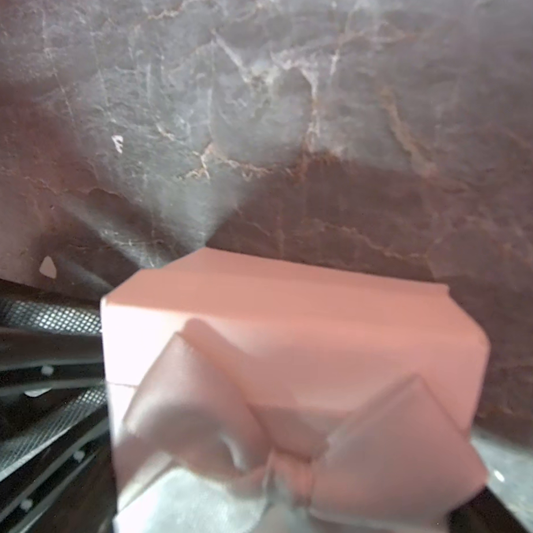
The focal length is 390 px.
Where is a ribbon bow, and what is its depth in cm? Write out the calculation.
Pixel: (397, 469)
Opposite edges: (151, 446), (465, 501)
Apparent size = √((465 − 151)² + (501 − 446)²) = 319 px
Physical size ≈ 5.8 cm
Distance = focal length × physical size / apparent size = 390 × 5.8 / 319 = 7.1 cm
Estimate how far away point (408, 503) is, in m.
0.069
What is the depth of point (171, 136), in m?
0.123
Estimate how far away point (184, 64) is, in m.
0.116
